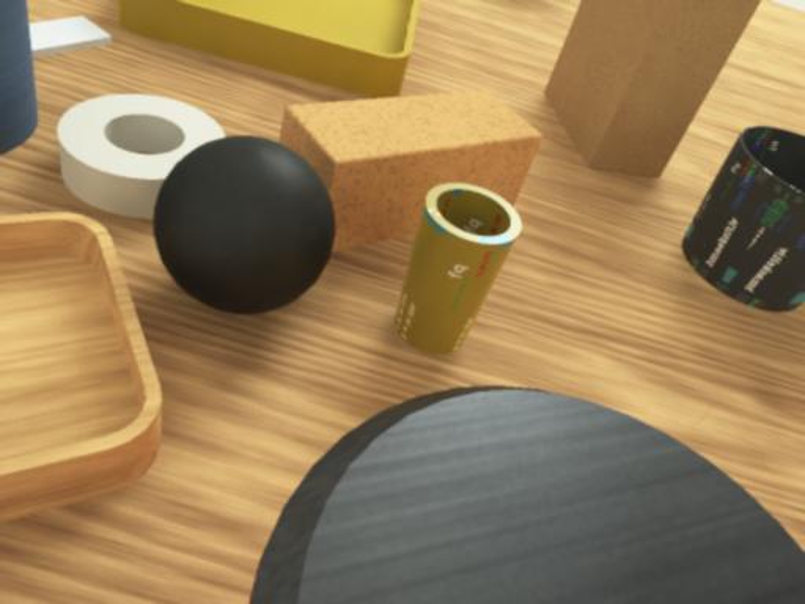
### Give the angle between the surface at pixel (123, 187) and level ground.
about 90 degrees

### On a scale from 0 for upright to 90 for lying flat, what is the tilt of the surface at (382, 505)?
about 90 degrees

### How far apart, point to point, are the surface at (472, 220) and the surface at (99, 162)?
about 14.5 cm

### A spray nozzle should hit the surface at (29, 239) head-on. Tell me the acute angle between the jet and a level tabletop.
about 0 degrees

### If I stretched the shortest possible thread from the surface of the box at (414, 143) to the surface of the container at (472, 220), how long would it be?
about 3.5 cm

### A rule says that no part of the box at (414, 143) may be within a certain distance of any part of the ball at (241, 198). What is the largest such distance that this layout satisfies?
about 0.9 cm

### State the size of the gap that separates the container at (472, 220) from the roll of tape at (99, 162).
about 9.4 cm

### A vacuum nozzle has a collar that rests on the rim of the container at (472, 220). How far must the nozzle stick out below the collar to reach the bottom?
about 4.9 cm

